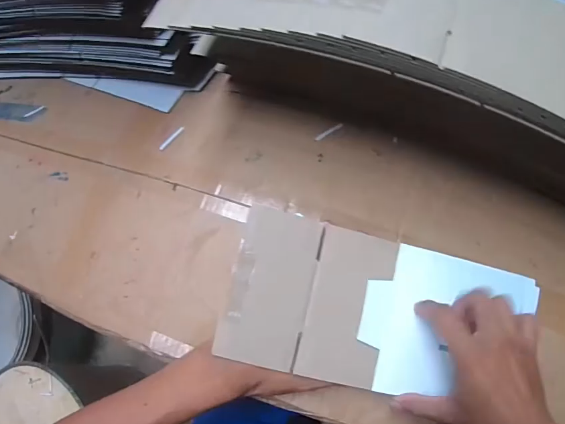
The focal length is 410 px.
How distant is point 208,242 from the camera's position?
1.408 feet

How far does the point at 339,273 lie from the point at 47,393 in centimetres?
72.8

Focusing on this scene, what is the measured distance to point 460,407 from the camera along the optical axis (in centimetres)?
26.9

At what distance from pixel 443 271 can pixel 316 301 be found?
0.422ft

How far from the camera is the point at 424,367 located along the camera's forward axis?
0.344m

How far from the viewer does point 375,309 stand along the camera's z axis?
36.2cm

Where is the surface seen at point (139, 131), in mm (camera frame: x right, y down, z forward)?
(-185, -107, 503)

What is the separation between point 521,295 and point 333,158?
253 mm

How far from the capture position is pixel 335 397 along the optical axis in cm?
35.5

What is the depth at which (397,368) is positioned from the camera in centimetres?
34.5

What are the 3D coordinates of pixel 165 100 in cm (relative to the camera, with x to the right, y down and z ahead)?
(-15.3, -14.7, 51.0)

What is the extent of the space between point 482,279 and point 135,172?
1.326ft

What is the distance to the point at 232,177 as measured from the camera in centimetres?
45.6

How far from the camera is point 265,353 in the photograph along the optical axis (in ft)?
1.117

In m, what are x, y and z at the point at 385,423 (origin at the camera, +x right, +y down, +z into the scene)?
(0.096, 0.202, 0.349)

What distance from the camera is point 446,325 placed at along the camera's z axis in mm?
306

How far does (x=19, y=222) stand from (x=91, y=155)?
0.135 metres
